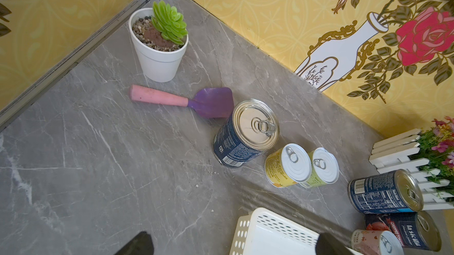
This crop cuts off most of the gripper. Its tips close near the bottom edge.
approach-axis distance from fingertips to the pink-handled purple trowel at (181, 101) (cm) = 27.7
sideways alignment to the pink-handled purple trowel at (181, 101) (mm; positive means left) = +99
